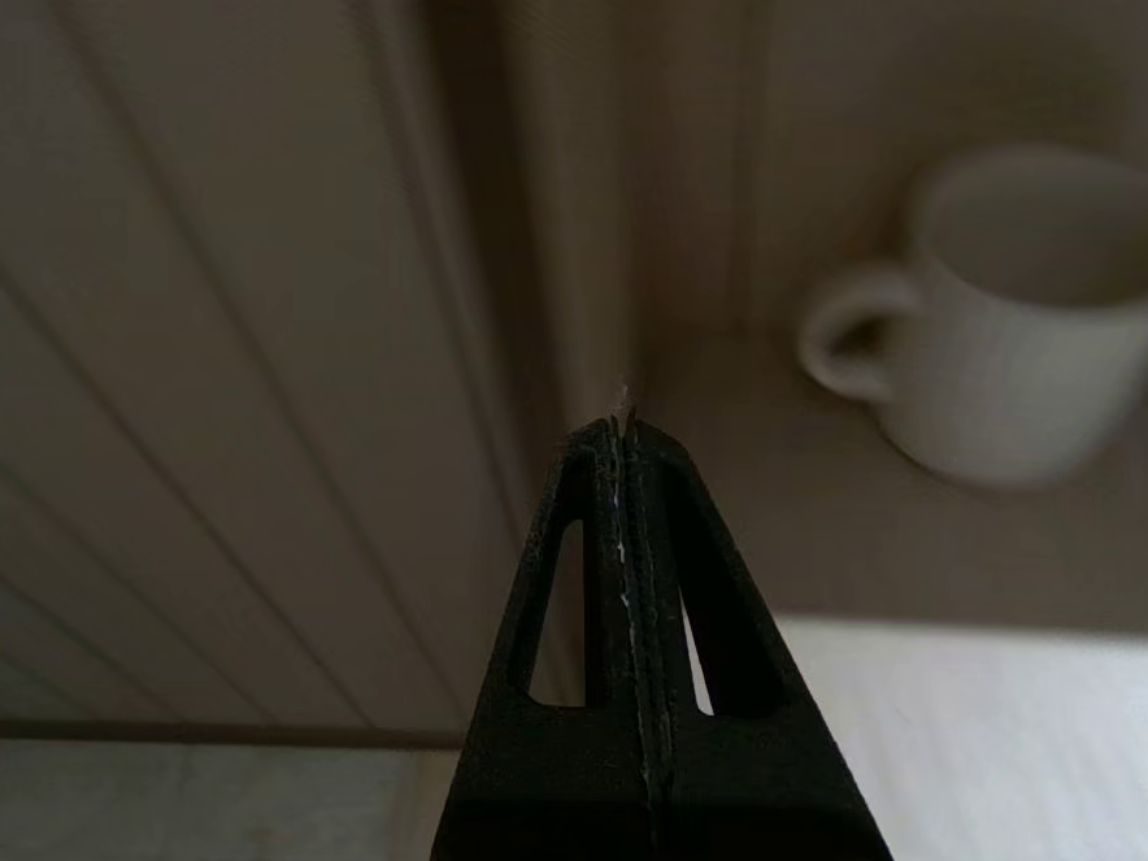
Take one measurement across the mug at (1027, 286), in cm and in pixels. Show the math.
True span ≈ 13.5 cm
Endpoints: (897, 444), (1128, 167)
Span in pixels = √((1128 − 897)² + (444 − 167)²) = 361 px
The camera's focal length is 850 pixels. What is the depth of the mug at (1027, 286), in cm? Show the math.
Depth = focal length × true span ÷ span in pixels = 850 × 13.5 ÷ 361 = 31.8 cm
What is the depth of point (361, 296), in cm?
42.6
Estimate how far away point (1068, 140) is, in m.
0.33
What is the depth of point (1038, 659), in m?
0.30
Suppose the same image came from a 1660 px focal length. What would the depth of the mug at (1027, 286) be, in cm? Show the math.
Depth = focal length × true span ÷ span in pixels = 1660 × 13.5 ÷ 361 = 62.1 cm
